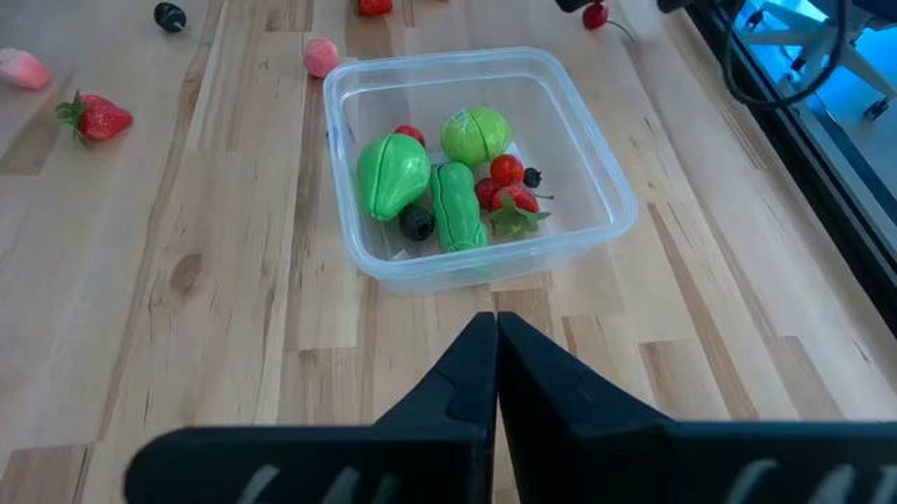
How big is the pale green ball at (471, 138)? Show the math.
True size: about 4.8 cm
Edge pixels: (448, 154), (502, 117)
Apparent size = sqrt((502 - 448)^2 + (154 - 117)^2) = 65 px
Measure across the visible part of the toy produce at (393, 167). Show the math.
True size: about 5.6 cm
Edge pixels: (393, 135), (393, 217)
Apparent size = 217 - 135 = 82 px
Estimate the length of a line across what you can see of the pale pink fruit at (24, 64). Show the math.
True size: about 2.6 cm
Edge pixels: (15, 83), (30, 53)
Apparent size = sqrt((30 - 15)^2 + (83 - 53)^2) = 34 px
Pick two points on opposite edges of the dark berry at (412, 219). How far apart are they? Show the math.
True size: about 2.5 cm
Edge pixels: (403, 210), (428, 235)
Apparent size = sqrt((428 - 403)^2 + (235 - 210)^2) = 35 px
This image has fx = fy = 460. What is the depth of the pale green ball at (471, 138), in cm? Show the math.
Depth = focal length * true size / apparent size = 460 * 4.8 / 65 = 34.0 cm
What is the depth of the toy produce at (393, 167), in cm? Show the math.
Depth = focal length * true size / apparent size = 460 * 5.6 / 82 = 31.4 cm
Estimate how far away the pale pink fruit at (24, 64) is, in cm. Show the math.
Depth = focal length * true size / apparent size = 460 * 2.6 / 34 = 35.2 cm
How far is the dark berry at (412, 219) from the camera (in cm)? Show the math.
Depth = focal length * true size / apparent size = 460 * 2.5 / 35 = 32.9 cm
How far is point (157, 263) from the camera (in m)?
0.297
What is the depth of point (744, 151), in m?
0.402
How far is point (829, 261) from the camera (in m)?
0.347
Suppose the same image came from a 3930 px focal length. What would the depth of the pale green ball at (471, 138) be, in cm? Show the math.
Depth = focal length * true size / apparent size = 3930 * 4.8 / 65 = 290.2 cm
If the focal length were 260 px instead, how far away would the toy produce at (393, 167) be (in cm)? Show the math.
Depth = focal length * true size / apparent size = 260 * 5.6 / 82 = 17.8 cm
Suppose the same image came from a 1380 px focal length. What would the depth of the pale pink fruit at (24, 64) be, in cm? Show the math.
Depth = focal length * true size / apparent size = 1380 * 2.6 / 34 = 105.5 cm
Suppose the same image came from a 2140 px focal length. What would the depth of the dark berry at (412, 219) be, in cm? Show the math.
Depth = focal length * true size / apparent size = 2140 * 2.5 / 35 = 152.9 cm
